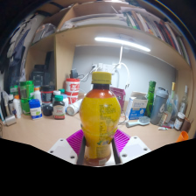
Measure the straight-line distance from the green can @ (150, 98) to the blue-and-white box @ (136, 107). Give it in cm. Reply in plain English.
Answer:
The distance of the green can @ (150, 98) from the blue-and-white box @ (136, 107) is about 12.6 cm.
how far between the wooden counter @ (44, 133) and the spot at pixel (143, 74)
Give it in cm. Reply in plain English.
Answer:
The distance separating the wooden counter @ (44, 133) and the spot at pixel (143, 74) is roughly 77.7 cm.
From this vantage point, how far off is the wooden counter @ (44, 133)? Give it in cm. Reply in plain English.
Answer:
The photo places the wooden counter @ (44, 133) at a depth of 20.2 cm.
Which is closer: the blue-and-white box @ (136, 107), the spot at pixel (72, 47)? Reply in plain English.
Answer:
The nearer to the camera, of the blue-and-white box @ (136, 107) and the spot at pixel (72, 47), is the blue-and-white box @ (136, 107).
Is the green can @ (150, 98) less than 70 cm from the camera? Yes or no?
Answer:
yes
